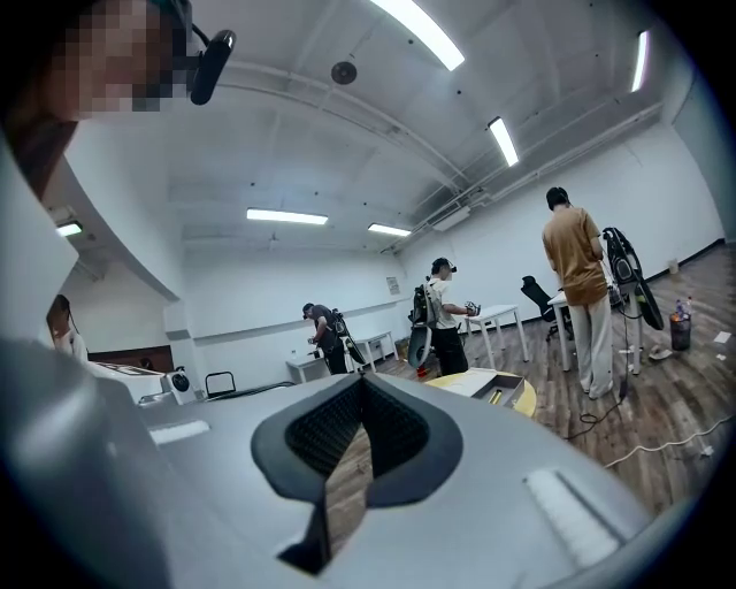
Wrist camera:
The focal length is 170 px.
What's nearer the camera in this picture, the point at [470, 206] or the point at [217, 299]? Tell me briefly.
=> The point at [217, 299], I think.
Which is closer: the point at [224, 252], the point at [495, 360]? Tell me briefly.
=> That would be the point at [495, 360].
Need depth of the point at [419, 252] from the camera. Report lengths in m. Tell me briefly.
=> The depth is 4.61 m.
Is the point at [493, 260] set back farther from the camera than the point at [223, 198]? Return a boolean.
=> True
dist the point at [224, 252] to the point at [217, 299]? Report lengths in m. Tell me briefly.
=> 0.88 m
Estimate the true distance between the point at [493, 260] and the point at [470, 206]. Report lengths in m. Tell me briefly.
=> 1.22 m or so.
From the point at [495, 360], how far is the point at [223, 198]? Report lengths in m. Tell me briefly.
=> My estimate is 4.40 m.
